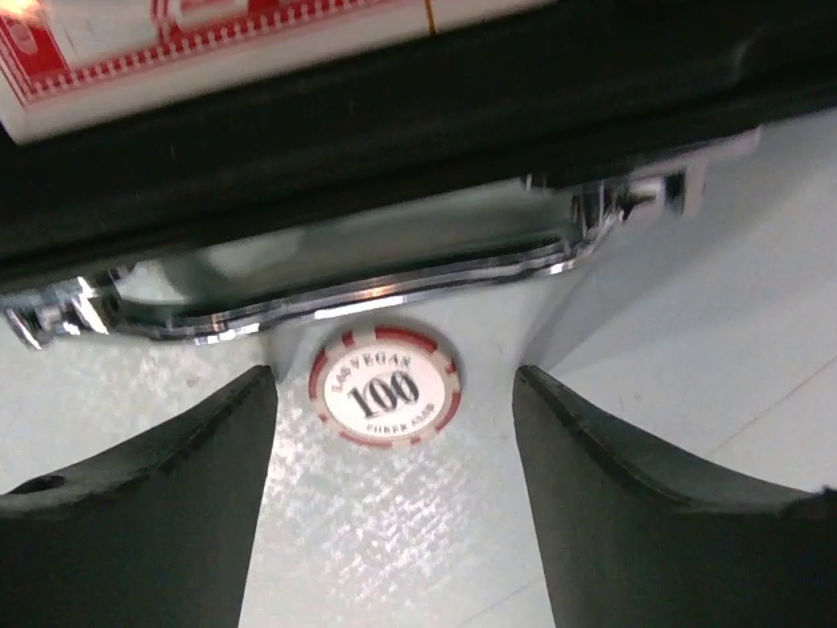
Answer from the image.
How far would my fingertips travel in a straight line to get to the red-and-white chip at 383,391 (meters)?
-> 0.007 meters
